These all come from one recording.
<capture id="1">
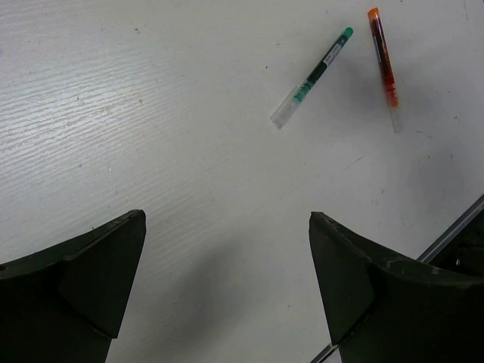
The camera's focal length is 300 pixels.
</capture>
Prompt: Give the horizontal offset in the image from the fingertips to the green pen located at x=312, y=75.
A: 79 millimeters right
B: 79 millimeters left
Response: A

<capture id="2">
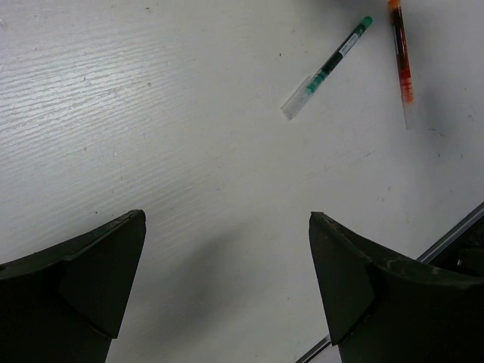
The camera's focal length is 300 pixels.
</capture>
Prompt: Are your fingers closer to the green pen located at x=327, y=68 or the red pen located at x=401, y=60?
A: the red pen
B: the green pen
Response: B

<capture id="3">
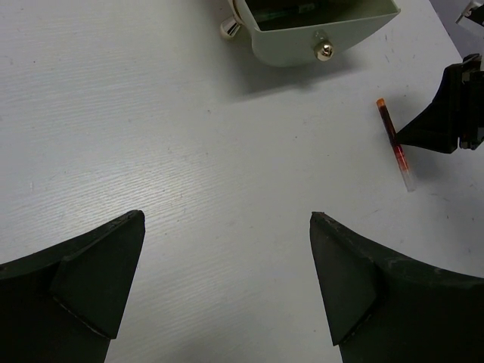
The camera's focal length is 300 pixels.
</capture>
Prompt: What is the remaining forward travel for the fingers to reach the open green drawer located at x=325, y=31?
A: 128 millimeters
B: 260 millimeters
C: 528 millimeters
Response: B

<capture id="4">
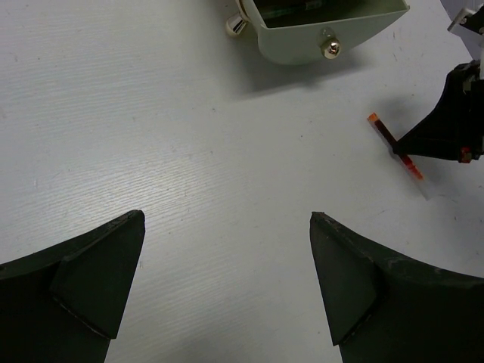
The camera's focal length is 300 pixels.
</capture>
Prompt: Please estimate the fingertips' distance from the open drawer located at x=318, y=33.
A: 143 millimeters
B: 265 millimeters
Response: B

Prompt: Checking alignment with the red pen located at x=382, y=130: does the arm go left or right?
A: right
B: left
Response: A

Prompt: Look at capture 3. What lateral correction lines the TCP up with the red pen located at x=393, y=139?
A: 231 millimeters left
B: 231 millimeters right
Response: B

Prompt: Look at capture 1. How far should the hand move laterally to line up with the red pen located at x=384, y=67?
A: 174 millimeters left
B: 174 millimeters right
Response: B

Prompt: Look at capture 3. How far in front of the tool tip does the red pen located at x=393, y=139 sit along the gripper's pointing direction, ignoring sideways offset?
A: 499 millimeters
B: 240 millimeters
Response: B

